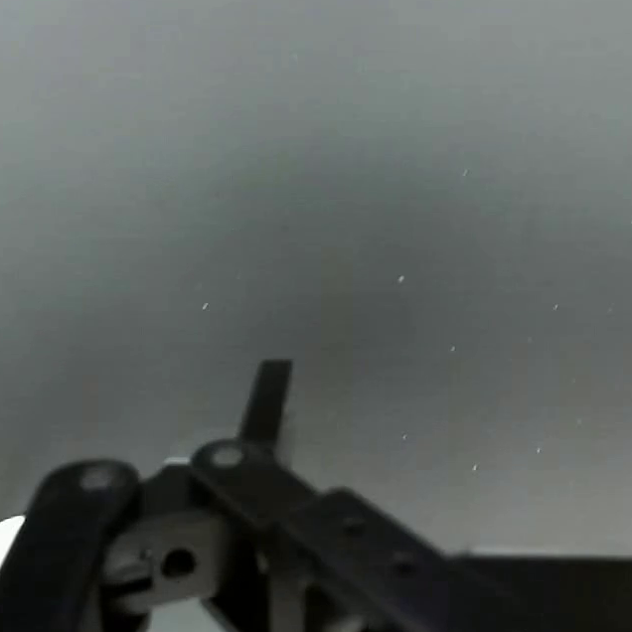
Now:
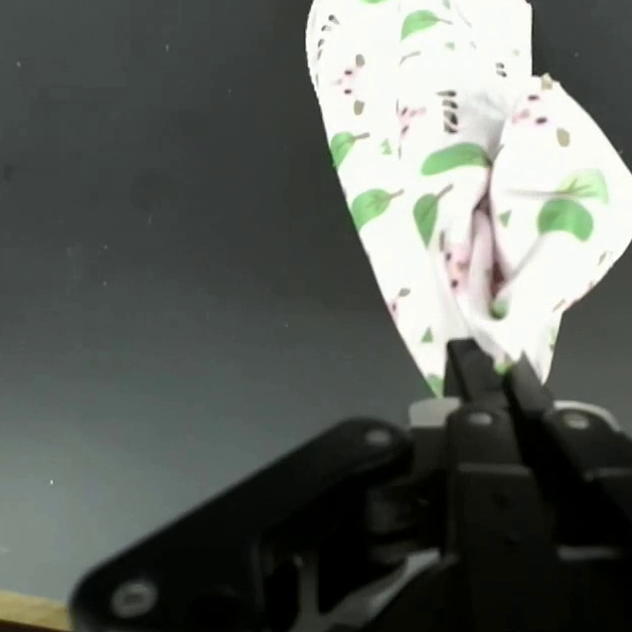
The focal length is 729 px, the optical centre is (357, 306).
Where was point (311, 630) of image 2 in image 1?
on the gripper
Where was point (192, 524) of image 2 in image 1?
on the gripper
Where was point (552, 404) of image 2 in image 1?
on the gripper
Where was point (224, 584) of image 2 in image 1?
on the gripper
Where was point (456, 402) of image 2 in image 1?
on the gripper
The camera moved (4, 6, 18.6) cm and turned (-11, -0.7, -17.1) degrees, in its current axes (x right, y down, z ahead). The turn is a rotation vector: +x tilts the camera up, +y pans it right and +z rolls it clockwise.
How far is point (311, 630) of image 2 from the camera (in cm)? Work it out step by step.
In image 1: it moves with the camera, so can't triangulate
Depth: about 10.9 cm
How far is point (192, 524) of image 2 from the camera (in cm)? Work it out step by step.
In image 1: it moves with the camera, so can't triangulate
Depth: about 9.8 cm
